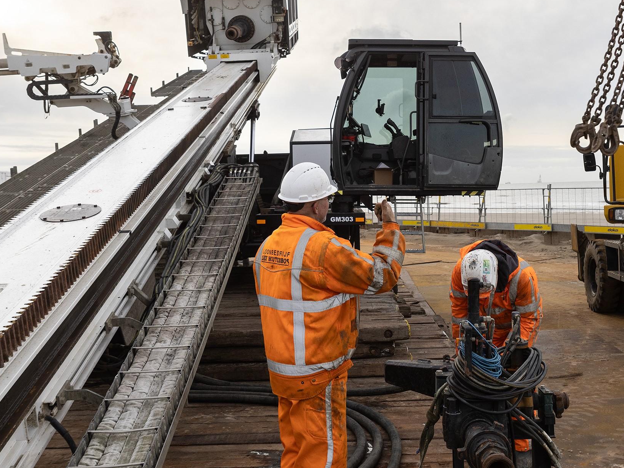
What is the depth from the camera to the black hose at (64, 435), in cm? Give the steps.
Opposite edges: (47, 415), (76, 450)
Physical span parallel to the image plane: about 19.9 cm
Span in the image = sqrt((76 - 47)^2 + (450 - 415)^2) = 45 px
Focal length: about 690 px
Depth = focal length * physical span / span in the image = 690 * 19.9 / 45 = 305.1 cm
